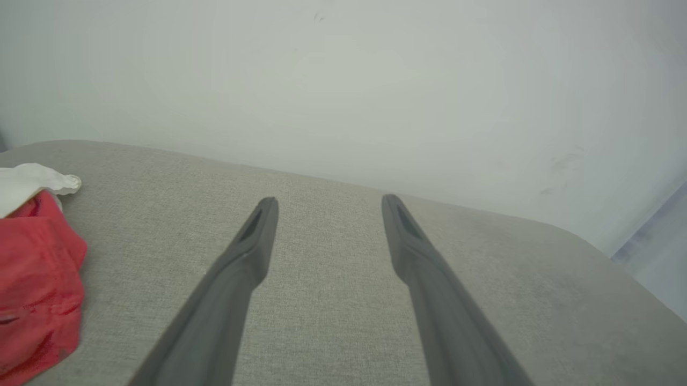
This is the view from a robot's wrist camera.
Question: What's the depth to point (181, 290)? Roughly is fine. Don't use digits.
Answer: twenty-two centimetres

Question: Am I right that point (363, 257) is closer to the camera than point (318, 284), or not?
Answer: no

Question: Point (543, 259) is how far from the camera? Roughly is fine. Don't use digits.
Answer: forty-three centimetres

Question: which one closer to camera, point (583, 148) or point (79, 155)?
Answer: point (79, 155)

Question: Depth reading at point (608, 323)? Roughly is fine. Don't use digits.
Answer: thirty-three centimetres

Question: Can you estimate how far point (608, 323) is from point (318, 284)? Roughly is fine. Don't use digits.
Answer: forty centimetres

